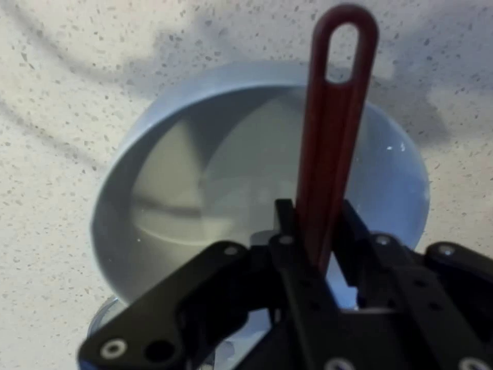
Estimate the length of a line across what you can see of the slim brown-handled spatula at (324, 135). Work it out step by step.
Physical span ≈ 2.0 cm
Endpoints: (303, 131), (356, 141)
Span in pixels = √((356 − 303)² + (141 − 131)²) = 54 px
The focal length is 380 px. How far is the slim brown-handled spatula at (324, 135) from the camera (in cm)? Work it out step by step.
Distance = focal length × physical span / span in pixels = 380 × 2.0 / 54 = 14.1 cm
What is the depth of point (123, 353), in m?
0.081
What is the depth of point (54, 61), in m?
0.196
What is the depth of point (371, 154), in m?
0.222
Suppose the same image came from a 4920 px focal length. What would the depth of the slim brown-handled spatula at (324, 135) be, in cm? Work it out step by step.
Distance = focal length × physical span / span in pixels = 4920 × 2.0 / 54 = 182.2 cm
